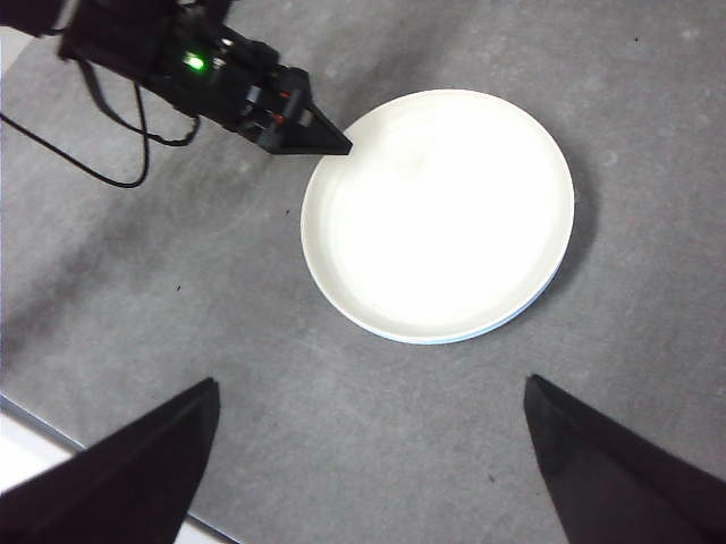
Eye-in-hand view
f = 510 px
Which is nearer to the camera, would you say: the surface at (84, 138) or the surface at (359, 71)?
The surface at (359, 71).
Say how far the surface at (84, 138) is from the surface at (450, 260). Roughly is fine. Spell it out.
Four hundred seventy-six millimetres.
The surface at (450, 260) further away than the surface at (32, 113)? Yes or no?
No.
